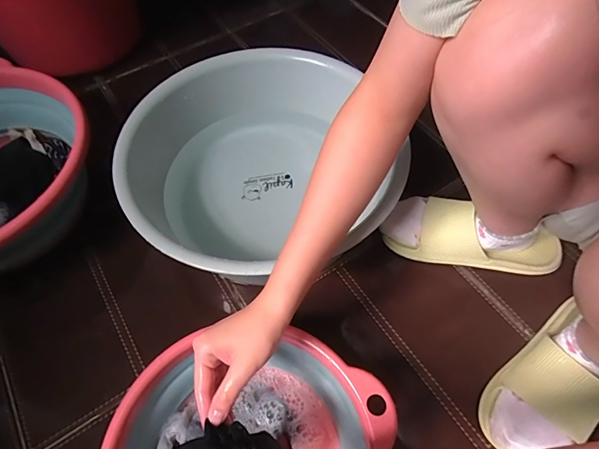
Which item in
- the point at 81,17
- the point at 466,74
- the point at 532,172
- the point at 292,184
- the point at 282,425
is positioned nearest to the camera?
the point at 466,74

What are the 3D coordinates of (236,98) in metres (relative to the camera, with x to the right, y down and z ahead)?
(-0.106, -0.212, 0.649)

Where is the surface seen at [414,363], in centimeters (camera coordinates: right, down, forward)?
(15.1, 18.3, 50.9)

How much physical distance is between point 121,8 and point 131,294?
2.467 feet

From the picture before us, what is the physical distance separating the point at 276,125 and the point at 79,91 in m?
0.429

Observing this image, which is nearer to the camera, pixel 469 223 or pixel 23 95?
pixel 469 223

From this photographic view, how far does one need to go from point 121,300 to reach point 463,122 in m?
0.636

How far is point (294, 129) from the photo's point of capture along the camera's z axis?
2.243ft

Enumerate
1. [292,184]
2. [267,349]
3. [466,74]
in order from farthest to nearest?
[292,184], [267,349], [466,74]

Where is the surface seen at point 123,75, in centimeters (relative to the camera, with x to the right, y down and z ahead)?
(-37.0, -31.4, 81.4)

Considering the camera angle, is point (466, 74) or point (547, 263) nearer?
point (466, 74)

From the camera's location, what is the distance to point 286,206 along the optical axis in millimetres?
624

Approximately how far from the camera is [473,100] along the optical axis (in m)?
0.258

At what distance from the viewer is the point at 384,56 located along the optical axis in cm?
33.5

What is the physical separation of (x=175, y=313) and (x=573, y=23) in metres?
0.714

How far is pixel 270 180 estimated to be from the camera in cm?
64.5

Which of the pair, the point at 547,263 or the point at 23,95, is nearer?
the point at 547,263

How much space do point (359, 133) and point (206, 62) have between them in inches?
14.66

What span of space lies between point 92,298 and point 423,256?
56.1cm

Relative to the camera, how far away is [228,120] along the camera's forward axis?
26.16 inches

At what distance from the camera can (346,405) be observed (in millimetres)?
427

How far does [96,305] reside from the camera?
2.256 feet

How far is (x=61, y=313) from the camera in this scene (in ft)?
2.152
